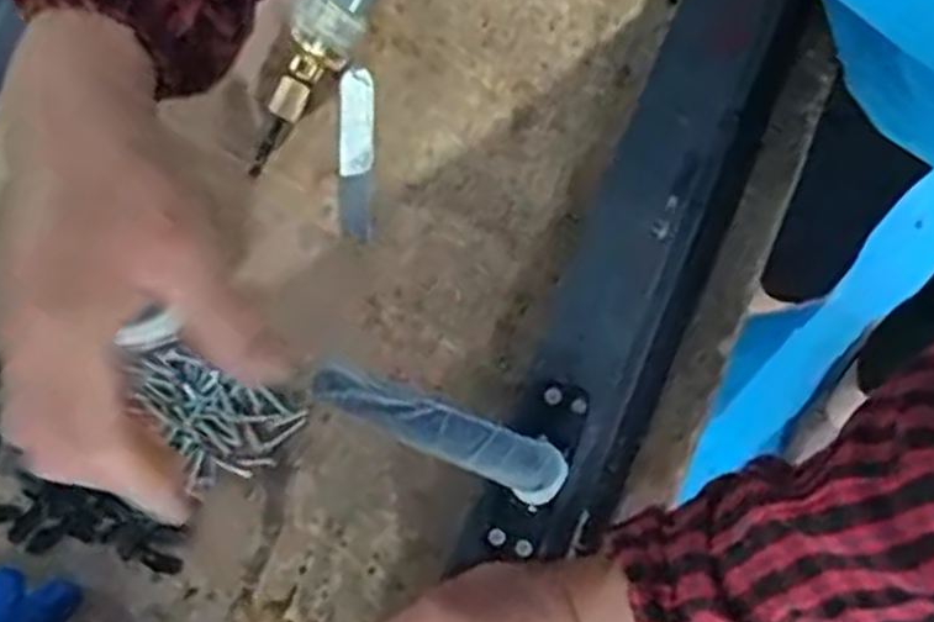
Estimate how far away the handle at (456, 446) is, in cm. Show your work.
Edge pixels: (320, 369), (558, 496)
True size across the view ≈ 12.2 cm
Apparent size = √((558 - 320)² + (496 - 369)²) = 270 px
Focal length ≈ 950 px
Depth = focal length · true size / apparent size = 950 · 12.2 / 270 = 42.9 cm
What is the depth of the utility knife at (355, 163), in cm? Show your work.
Edge pixels: (356, 66), (355, 238)
True size across the view ≈ 10.1 cm
Apparent size = √((356 - 355)² + (238 - 66)²) = 172 px
Depth = focal length · true size / apparent size = 950 · 10.1 / 172 = 55.8 cm
